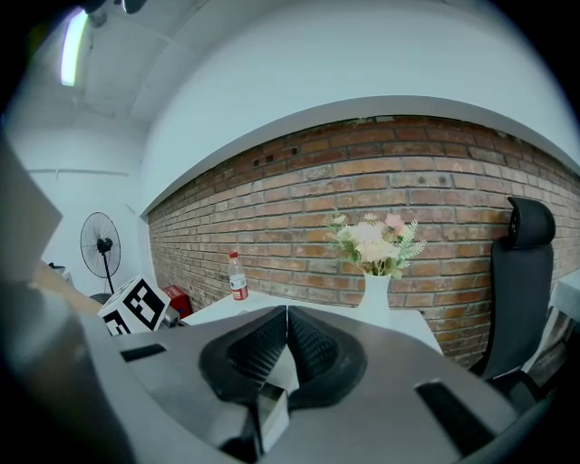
Where along the depth axis is the surface at column 335, row 316, counting from the camera? -> 9.3 cm
What's the z-distance of the surface at column 223, row 270 from the camera? -> 72.3 cm
how about the surface at column 377, row 201, is it farther than 24 cm from the camera
Return a boolean. -> true
